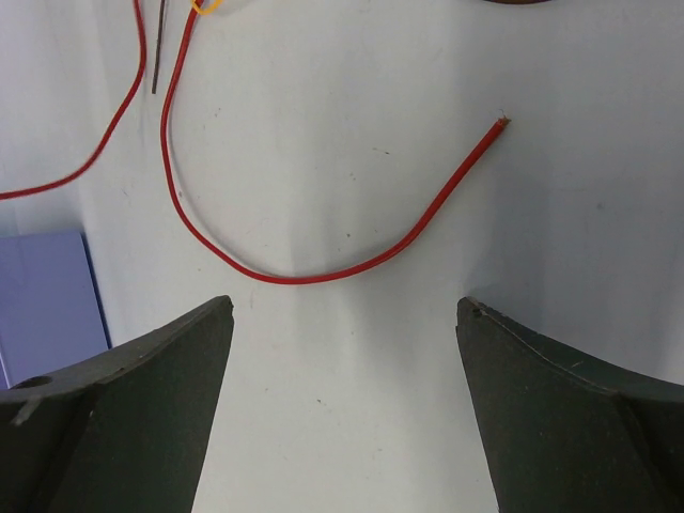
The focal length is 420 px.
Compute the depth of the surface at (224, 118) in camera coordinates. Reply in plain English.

From the lens, the surface at (224, 118) is about 21.4 cm away.

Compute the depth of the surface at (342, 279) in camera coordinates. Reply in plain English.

From the lens, the surface at (342, 279) is about 18.6 cm away.

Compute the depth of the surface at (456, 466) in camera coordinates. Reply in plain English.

From the lens, the surface at (456, 466) is about 16.7 cm away.

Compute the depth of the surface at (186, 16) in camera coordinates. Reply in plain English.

From the lens, the surface at (186, 16) is about 21.8 cm away.

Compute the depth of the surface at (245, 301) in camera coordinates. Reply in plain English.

From the lens, the surface at (245, 301) is about 23.2 cm away.

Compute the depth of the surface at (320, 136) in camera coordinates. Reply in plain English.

From the lens, the surface at (320, 136) is about 17.9 cm away.

